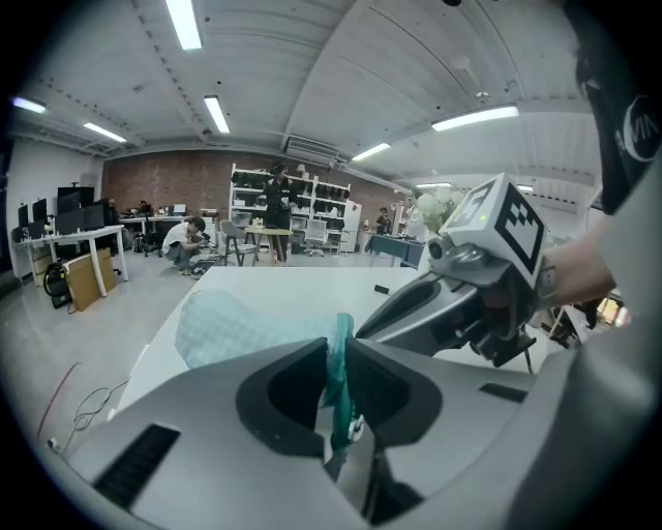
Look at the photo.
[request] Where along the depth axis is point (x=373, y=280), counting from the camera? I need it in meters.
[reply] About 0.489 m from the camera.
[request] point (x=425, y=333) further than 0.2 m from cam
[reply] no
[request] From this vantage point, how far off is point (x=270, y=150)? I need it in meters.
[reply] About 3.460 m from the camera.
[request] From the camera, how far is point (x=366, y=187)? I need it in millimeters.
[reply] 4672 mm from the camera.
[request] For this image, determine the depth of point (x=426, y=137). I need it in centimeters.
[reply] Estimated at 229.3 cm.
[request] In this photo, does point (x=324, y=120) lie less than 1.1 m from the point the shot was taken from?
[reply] no
